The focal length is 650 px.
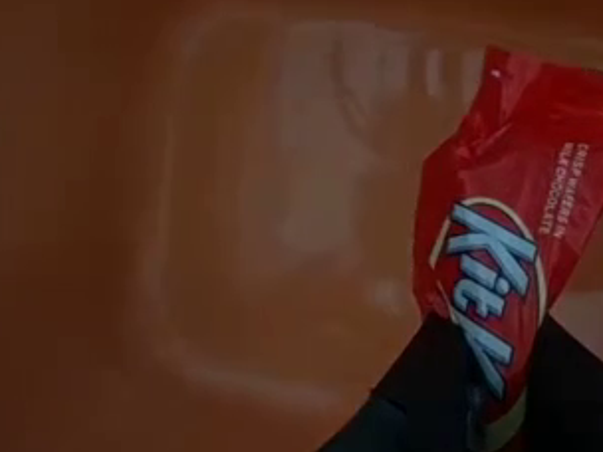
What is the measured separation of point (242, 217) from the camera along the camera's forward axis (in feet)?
0.616

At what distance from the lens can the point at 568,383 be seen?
7.1 centimetres

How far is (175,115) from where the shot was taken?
0.188 metres

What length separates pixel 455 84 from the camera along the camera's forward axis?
0.535ft

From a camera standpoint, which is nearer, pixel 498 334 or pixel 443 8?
pixel 498 334

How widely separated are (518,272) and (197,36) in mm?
126

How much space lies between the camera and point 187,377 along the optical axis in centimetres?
19.0

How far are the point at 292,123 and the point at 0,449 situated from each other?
0.102 m

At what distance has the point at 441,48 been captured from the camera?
0.163 m

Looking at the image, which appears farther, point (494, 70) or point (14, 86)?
point (14, 86)

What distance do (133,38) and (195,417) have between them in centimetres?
10.2

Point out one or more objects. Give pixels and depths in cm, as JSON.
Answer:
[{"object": "orange tray", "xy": [72, 260], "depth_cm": 17.6}, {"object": "red candy bar", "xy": [516, 248], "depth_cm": 8.8}]

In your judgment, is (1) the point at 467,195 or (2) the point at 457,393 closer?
(2) the point at 457,393

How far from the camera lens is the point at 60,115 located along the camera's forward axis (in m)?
0.163

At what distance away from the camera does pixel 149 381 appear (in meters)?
0.186

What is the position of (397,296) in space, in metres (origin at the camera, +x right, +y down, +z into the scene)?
(0.027, 0.019, 0.175)

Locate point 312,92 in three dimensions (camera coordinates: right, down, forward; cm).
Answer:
(0.4, -3.6, 17.7)
